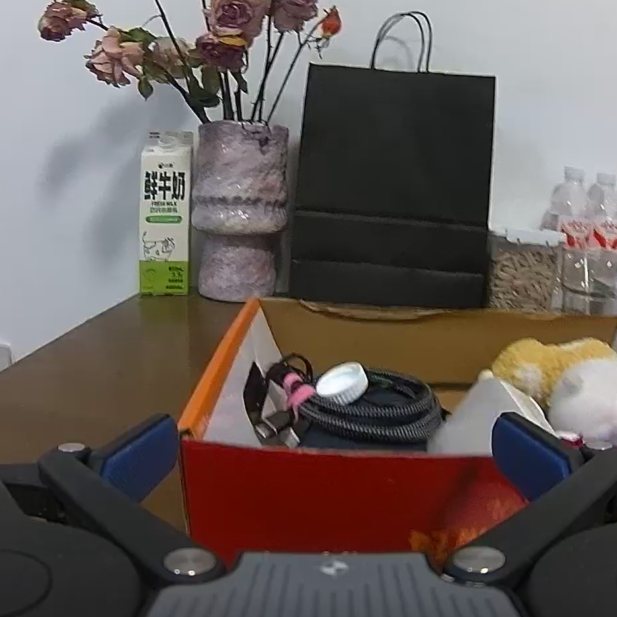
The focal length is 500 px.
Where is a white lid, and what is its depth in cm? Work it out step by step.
Location: (345, 382)
Opposite edges: (321, 395), (365, 373)
Size in the image = √((365 - 321)² + (395 - 373)²) = 49 px
Actual size ≈ 2.9 cm
Distance from the camera = focal length × actual size / size in the image = 500 × 2.9 / 49 = 29.6 cm
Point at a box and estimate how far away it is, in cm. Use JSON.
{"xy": [168, 155], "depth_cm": 65.5}
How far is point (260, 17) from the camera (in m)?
0.53
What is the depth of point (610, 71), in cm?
67.9
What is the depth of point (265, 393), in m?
0.31
